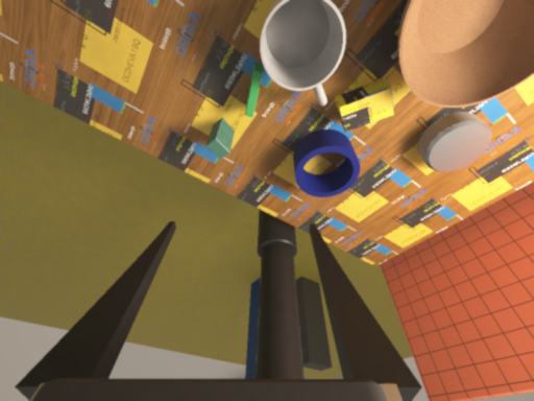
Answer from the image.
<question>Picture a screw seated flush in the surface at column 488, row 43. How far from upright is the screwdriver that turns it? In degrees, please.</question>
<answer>48°</answer>
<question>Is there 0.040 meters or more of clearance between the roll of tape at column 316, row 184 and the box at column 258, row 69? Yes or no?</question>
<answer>yes</answer>
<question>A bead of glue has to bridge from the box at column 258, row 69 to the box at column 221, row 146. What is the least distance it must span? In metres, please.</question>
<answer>0.040 meters</answer>
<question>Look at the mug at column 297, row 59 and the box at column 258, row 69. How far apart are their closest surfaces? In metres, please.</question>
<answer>0.012 meters</answer>
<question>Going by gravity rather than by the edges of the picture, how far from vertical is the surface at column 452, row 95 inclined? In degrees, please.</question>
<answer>22°</answer>
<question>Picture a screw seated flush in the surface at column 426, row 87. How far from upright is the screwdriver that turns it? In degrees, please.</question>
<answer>64°</answer>
